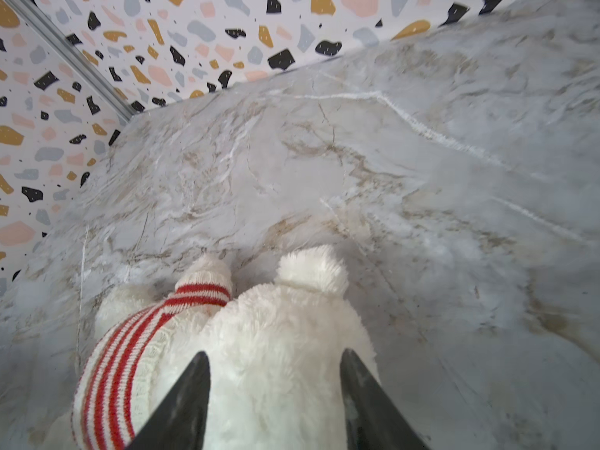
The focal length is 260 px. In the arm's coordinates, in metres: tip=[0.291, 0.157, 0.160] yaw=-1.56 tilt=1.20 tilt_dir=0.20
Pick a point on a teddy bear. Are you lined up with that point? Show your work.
Teddy bear: at (274, 336)
Going straight down, the gripper lands at: (316, 385)
Offset right in the picture ≈ -0.019 m
Offset up in the picture ≈ 0.022 m
Picture right, in the arm's axes = (cos(yaw), sin(yaw)) = (cos(-1.56), sin(-1.56)) = (0.011, -1.000)
Picture up, in the arm's axes = (-sin(yaw), cos(yaw)) = (1.000, 0.011)
Move = offset right × picture right + offset up × picture up = -0.019 × (0.011, -1.000) + 0.022 × (1.000, 0.011) = (0.022, 0.019) m
Goal = tip + move = (0.291, 0.157) + (0.022, 0.019) = (0.313, 0.176) m
Length of the move = √(0.022² + 0.019²) = 0.029 m
Lined up (within 0.02 m)? 0.029 ≥ 0.02, so no
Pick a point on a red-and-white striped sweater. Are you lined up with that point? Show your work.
Red-and-white striped sweater: at (119, 368)
Going straight down, the gripper lands at: (316, 385)
Offset right in the picture ≈ -0.148 m
Offset up in the picture ≈ 0.021 m
Picture right, in the arm's axes = (cos(yaw), sin(yaw)) = (cos(-1.56), sin(-1.56)) = (0.011, -1.000)
Picture up, in the arm's axes = (-sin(yaw), cos(yaw)) = (1.000, 0.011)
Move = offset right × picture right + offset up × picture up = -0.148 × (0.011, -1.000) + 0.021 × (1.000, 0.011) = (0.019, 0.148) m
Goal = tip + move = (0.291, 0.157) + (0.019, 0.148) = (0.310, 0.305) m
Length of the move = √(0.019² + 0.148²) = 0.149 m
Lined up (within 0.02 m)? 0.149 ≥ 0.02, so no
